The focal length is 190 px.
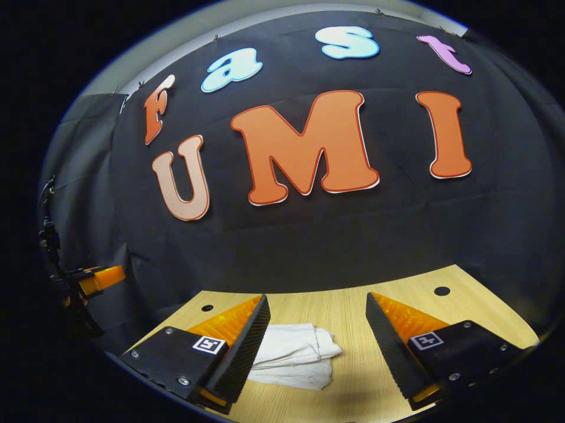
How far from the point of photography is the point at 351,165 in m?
0.455

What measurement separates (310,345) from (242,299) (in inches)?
17.16

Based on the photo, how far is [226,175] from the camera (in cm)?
56.8

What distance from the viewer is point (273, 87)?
43.9cm

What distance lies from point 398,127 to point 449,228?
417 millimetres

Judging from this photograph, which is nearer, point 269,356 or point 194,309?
point 269,356

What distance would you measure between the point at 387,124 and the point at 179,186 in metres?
0.721

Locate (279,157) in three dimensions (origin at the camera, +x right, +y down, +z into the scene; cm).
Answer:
(-1.2, -16.5, 49.2)

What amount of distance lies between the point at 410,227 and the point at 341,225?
0.725 ft

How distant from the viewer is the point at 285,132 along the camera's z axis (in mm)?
464

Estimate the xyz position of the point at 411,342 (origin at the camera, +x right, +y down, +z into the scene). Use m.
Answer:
(0.058, 0.073, 0.052)

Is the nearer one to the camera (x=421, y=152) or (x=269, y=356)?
(x=269, y=356)

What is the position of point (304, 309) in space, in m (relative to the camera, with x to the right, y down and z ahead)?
(0.062, 0.373, 0.552)

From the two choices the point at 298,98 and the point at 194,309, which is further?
the point at 194,309

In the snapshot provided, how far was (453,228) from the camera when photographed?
0.439 metres

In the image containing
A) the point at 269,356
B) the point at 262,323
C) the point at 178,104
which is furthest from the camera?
the point at 178,104

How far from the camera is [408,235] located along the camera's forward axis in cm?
48.7

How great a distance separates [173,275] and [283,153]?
853 millimetres

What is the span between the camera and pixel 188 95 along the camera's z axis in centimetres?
50.9

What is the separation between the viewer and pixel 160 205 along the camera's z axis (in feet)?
2.235

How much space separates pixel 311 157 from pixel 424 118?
362mm

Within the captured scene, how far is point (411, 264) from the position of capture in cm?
51.7

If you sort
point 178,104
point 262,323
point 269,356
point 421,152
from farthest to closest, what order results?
point 178,104, point 421,152, point 269,356, point 262,323
